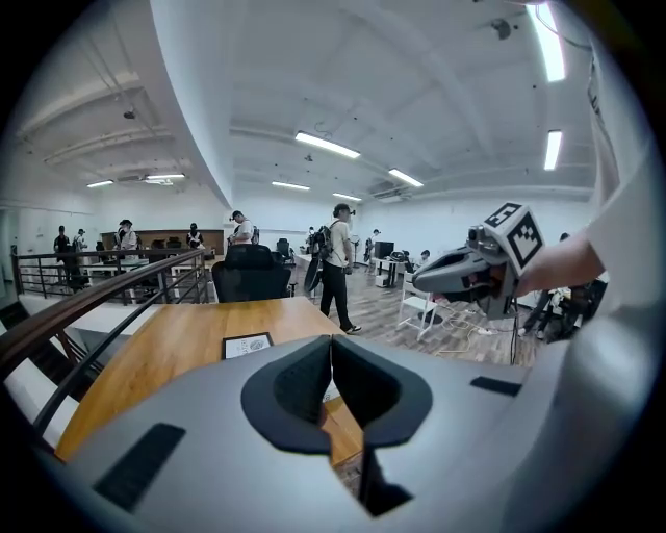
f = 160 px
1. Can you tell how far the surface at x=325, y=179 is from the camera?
I'd estimate 5.63 metres.
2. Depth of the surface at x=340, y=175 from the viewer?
Approximately 5.25 metres.
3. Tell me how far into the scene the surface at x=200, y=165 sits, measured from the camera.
I'd estimate 1.52 metres.
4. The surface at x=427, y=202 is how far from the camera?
It's about 4.81 metres away.
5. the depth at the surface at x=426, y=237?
Close to 4.82 metres.
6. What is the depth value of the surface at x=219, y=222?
4.75 metres, roughly.
